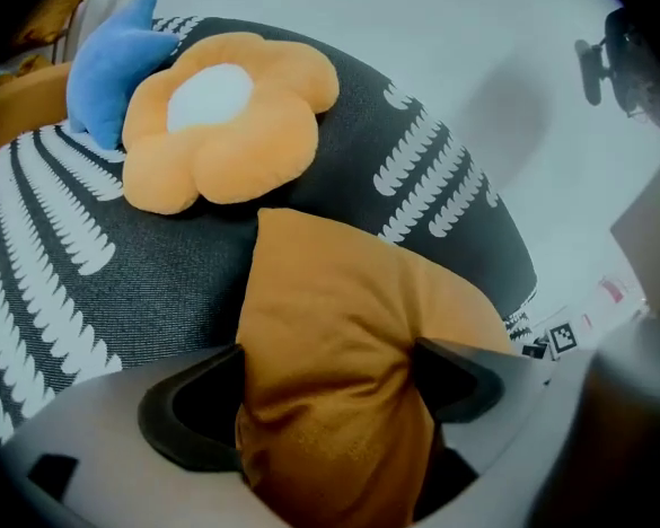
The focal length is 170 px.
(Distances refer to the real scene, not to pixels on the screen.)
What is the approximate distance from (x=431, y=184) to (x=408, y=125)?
4.04 inches

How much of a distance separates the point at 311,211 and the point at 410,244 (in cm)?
18.7

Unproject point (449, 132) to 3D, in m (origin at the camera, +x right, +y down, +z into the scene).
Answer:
(0.213, -0.233, 0.219)

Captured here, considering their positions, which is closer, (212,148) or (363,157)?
(212,148)

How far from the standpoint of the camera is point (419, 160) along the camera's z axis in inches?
9.10

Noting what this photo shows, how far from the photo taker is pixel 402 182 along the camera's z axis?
0.25 m

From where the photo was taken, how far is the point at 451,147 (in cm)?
22.0

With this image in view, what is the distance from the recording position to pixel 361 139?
0.735 ft

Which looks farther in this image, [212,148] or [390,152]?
[390,152]

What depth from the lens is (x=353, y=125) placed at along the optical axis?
21.5 cm

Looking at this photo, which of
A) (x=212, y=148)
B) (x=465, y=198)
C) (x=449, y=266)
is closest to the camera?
(x=212, y=148)

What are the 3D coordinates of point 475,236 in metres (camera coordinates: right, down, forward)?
(0.296, -0.055, 0.282)

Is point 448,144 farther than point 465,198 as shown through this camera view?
No

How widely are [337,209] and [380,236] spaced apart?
3.52 inches

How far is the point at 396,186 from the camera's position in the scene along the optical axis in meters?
0.25

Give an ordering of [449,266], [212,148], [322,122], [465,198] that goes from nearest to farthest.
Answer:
[212,148] < [322,122] < [465,198] < [449,266]

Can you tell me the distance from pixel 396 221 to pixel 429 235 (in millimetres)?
71

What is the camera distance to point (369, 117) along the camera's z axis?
208 millimetres

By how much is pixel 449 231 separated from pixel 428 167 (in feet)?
0.41

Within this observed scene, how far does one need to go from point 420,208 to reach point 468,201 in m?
0.10

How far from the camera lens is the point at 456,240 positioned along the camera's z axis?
0.945 ft

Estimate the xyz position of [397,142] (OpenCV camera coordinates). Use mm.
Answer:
(106, -190, 222)

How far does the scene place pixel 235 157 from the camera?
12.7 centimetres
